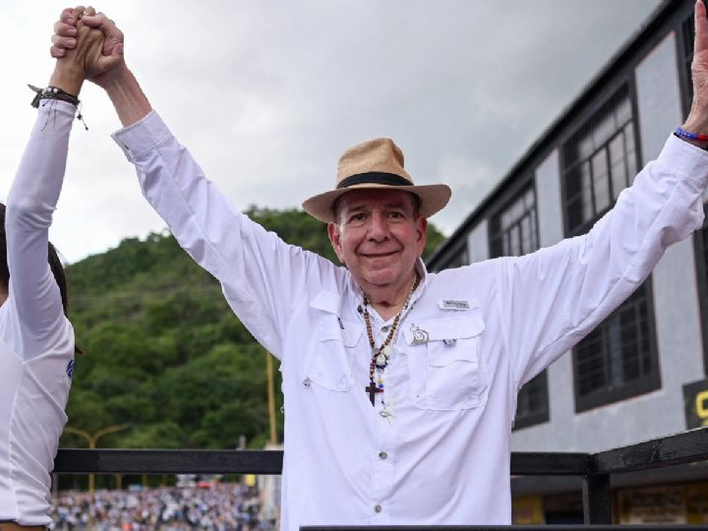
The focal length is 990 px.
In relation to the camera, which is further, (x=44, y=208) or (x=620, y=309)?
(x=620, y=309)

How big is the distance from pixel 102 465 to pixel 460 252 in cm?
2871

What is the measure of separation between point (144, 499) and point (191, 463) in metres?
66.7

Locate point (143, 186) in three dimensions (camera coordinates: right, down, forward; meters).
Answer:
(-0.61, -0.23, 2.83)

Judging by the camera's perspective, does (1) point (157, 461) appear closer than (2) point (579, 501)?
Yes

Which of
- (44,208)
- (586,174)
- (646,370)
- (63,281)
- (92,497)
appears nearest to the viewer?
(44,208)

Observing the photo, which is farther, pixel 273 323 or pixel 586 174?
pixel 586 174

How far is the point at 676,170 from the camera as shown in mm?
2569

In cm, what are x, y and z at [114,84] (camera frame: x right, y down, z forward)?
(-67, -51, 273)

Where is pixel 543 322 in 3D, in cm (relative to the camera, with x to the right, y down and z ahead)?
(53, 16, 278)

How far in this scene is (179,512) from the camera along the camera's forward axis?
60.2 m

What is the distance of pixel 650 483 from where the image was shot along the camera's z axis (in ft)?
59.5

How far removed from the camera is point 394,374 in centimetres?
267

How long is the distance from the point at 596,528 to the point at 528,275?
4.11 ft

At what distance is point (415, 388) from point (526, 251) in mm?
22432

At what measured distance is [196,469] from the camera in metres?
2.70

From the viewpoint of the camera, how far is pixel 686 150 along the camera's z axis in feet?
8.44

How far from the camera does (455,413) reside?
2.61 meters

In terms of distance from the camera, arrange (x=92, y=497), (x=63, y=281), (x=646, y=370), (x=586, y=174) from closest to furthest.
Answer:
(x=63, y=281) → (x=646, y=370) → (x=586, y=174) → (x=92, y=497)

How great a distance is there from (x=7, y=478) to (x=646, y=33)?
643 inches

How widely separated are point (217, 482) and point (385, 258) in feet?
244

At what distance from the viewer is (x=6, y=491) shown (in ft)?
7.42

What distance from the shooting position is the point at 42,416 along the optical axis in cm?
240
